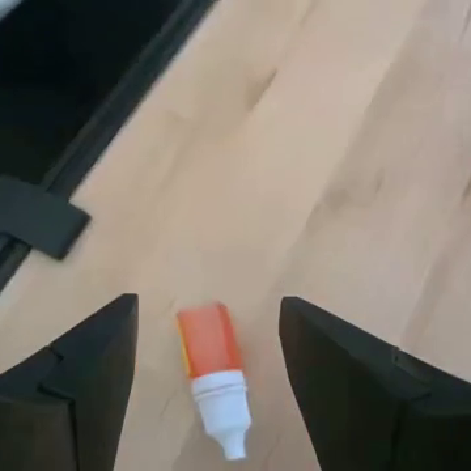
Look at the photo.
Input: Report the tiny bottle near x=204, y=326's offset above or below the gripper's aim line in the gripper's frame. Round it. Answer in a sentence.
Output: Shift 2 cm down.
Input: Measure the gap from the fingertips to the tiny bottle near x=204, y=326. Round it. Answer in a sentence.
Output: The tiny bottle is 4 cm away.
